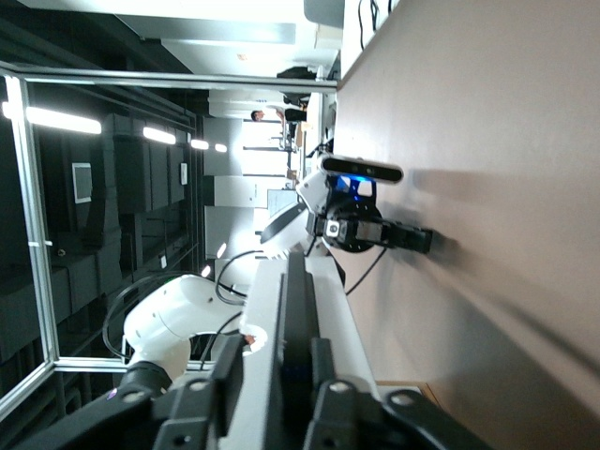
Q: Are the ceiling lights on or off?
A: The ceiling lights are on.
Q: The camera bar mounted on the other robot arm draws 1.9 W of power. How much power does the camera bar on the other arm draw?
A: The camera bar draws 1.9 W.
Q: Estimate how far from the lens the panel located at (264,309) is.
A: approximately 208 millimeters
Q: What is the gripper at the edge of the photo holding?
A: It doesn't appear to be holding anything.
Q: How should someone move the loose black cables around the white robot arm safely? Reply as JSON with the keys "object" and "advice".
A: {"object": "black cables", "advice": "Stop the arm first, then move the cables gently without pulling on their connectors or bending them sharply."}
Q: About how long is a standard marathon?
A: About 42.2 kilometres
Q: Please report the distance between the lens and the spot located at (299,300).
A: approximately 192 millimeters
